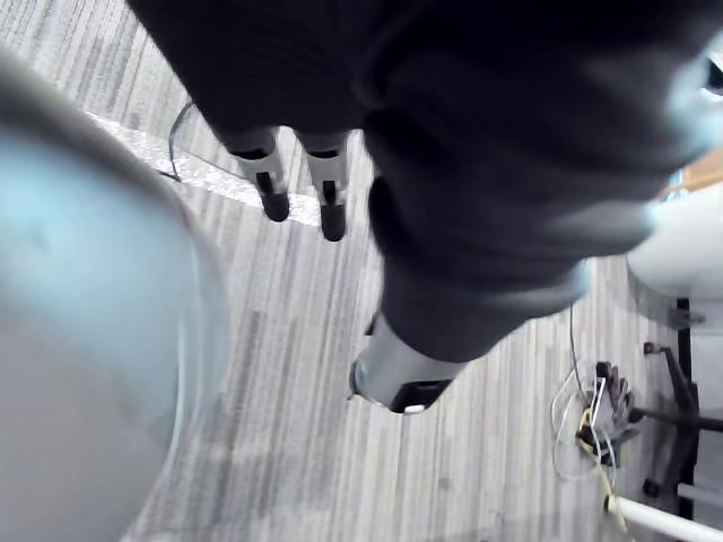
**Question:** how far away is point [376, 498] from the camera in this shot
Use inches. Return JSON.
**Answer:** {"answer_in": 28.9}

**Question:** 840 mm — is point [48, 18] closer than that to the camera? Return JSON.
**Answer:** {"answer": true}

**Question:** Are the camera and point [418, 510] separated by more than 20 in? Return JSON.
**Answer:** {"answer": true}

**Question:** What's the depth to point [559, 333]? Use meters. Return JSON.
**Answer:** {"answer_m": 1.125}

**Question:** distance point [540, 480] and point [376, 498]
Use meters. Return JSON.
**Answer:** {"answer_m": 0.583}

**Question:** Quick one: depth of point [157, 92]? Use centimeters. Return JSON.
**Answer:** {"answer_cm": 50.8}

